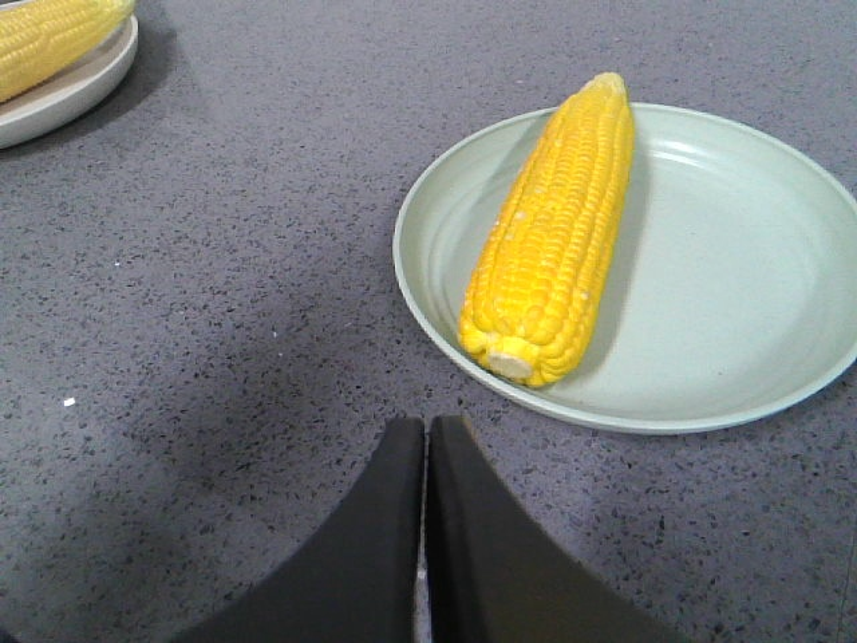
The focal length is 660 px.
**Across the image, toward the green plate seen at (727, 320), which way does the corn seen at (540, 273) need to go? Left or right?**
right

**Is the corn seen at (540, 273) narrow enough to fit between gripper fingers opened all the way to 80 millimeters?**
yep

